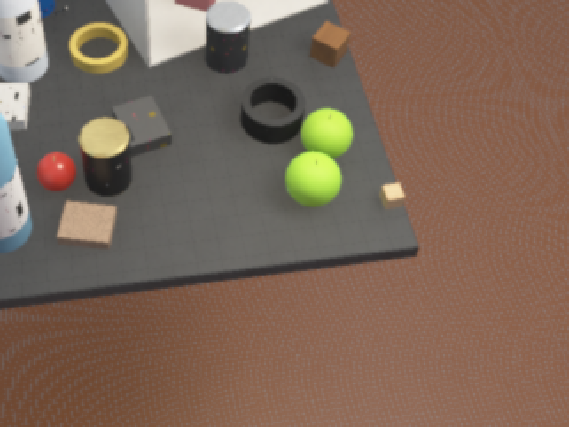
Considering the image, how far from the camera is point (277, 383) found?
207.3cm

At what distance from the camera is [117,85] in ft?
4.932

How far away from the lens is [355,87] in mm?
1544

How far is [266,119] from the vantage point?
56.22 inches

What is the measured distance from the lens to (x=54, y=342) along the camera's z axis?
2072 millimetres

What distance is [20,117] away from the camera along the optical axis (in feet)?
4.649

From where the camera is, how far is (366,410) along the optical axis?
2.060 m

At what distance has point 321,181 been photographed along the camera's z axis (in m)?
1.344

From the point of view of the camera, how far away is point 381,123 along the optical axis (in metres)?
2.516
